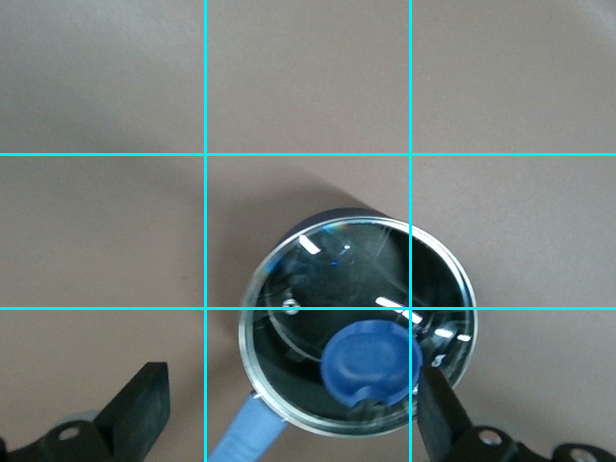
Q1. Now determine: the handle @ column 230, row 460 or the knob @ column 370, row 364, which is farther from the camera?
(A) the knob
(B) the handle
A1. B

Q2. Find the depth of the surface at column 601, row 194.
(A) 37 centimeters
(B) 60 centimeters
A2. A

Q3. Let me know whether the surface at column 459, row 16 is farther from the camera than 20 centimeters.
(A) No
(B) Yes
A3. B

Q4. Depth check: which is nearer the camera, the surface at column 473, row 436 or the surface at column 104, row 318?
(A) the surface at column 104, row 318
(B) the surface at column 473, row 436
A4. B

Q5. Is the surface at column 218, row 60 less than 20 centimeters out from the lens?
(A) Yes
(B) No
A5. B

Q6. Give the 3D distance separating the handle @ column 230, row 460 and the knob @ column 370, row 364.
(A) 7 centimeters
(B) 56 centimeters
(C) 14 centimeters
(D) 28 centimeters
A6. C

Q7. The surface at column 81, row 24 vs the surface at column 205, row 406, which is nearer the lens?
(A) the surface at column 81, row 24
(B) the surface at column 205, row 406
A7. A

